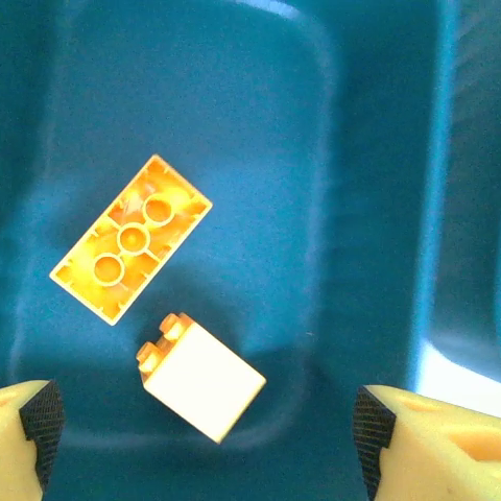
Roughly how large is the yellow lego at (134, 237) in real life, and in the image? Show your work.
Actual size ≈ 6.4 cm
Edge pixels: (80, 300), (185, 180)
Apparent size = √((185 − 80)² + (300 − 180)²) = 159 px
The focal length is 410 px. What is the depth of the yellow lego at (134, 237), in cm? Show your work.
Distance = focal length × actual size / apparent size = 410 × 6.4 / 159 = 16.5 cm
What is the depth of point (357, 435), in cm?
9.3
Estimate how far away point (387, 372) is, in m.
0.155
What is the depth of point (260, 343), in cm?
19.8
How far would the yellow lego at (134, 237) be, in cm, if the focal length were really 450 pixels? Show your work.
Distance = focal length × actual size / apparent size = 450 × 6.4 / 159 = 18.1 cm
